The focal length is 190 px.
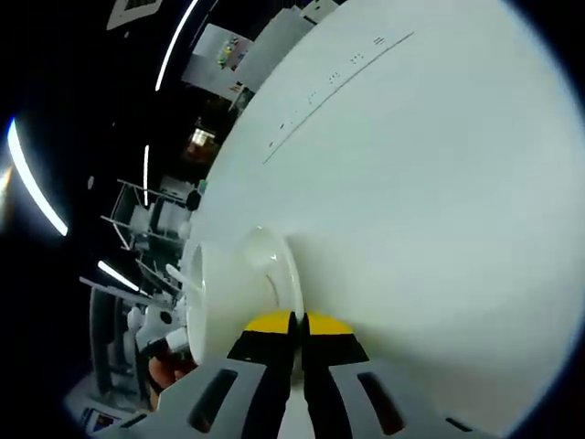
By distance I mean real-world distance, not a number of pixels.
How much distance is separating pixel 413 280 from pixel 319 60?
372 mm

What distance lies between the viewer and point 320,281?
0.452 feet

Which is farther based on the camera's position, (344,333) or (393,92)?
(393,92)

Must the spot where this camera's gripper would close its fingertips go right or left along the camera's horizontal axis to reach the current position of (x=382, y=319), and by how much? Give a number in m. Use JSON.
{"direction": "right", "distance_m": 0.036}

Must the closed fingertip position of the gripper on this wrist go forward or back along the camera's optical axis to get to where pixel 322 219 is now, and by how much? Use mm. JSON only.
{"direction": "forward", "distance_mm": 28}

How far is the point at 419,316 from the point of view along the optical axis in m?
0.074

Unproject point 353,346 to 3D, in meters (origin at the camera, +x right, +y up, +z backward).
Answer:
(0.027, -0.059, -0.074)

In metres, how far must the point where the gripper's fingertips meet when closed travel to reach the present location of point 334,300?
0.015

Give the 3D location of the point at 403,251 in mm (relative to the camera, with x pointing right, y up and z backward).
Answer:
(58, -16, -94)

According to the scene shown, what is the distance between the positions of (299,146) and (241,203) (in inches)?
6.57

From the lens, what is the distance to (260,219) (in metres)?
0.253

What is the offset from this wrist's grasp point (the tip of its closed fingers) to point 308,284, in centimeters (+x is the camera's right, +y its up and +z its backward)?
(-0.2, 0.5, -1.8)

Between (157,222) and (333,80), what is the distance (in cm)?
262.4

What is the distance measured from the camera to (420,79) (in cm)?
9.8

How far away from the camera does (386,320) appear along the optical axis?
8.8 centimetres

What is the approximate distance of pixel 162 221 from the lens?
6.784 feet

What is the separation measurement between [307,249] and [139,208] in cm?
308.2

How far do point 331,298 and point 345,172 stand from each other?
9.6cm

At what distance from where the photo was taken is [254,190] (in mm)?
303

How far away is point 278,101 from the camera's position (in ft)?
1.195

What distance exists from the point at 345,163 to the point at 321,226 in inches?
2.19

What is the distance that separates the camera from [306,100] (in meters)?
0.249

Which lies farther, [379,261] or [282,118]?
[282,118]

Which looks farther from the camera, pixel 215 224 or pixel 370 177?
pixel 215 224

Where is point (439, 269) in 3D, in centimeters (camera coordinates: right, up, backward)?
(7.0, -2.4, -7.4)

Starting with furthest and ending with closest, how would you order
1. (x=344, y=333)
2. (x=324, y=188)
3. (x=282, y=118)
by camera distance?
(x=282, y=118)
(x=324, y=188)
(x=344, y=333)

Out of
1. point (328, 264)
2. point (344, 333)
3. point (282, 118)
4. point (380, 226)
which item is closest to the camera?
point (344, 333)
